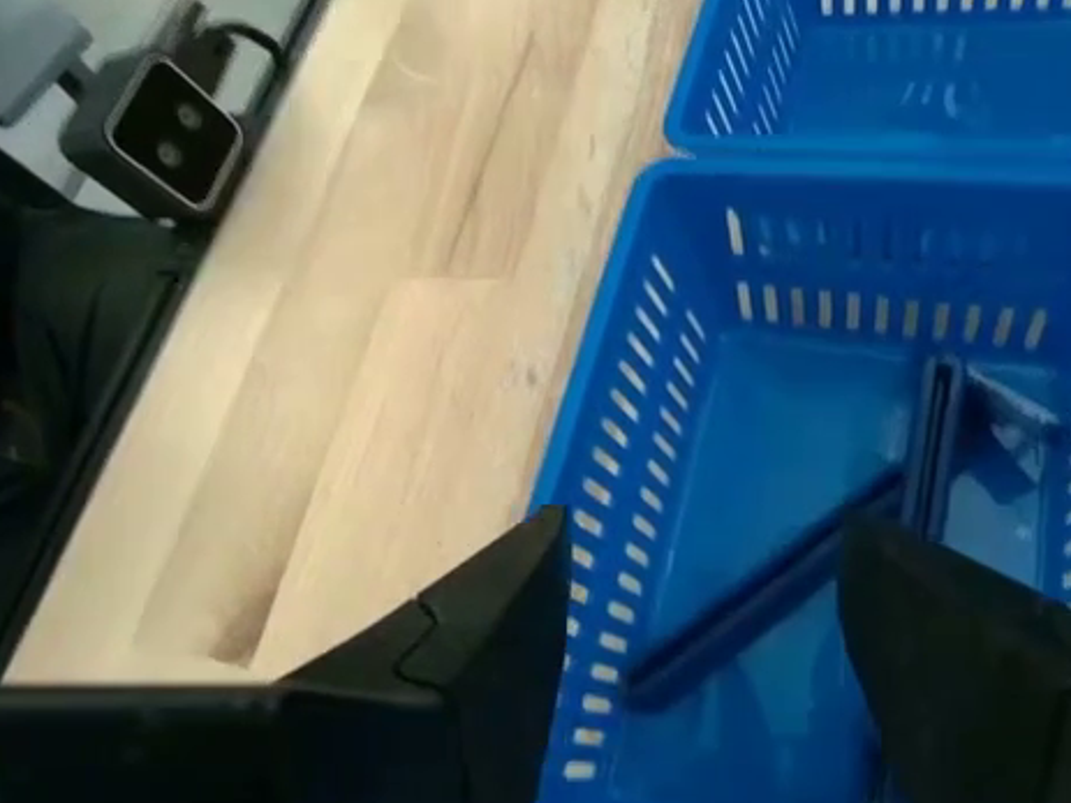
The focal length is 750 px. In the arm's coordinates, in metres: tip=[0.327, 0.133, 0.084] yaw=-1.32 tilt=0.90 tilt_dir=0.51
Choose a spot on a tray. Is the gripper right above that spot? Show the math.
Tray: at (646, 403)
Where the gripper would land: (769, 626)
Gap right in the picture ≈ -0.019 m
Gap up in the picture ≈ 0.045 m
Picture right, in the arm's axes = (cos(yaw), sin(yaw)) = (cos(-1.32), sin(-1.32)) = (0.248, -0.969)
Picture up, in the arm's axes = (-sin(yaw), cos(yaw)) = (0.969, 0.248)
Move = gap right * picture right + gap up * picture up = -0.019 * (0.248, -0.969) + 0.045 * (0.969, 0.248) = (0.039, 0.030) m
Goal = tip + move = (0.327, 0.133) + (0.039, 0.030) = (0.366, 0.163) m
Distance to move = sqrt(0.039^2 + 0.030^2) = 0.049 m
Lined up (within 0.02 m)? 0.049 >= 0.02, so no
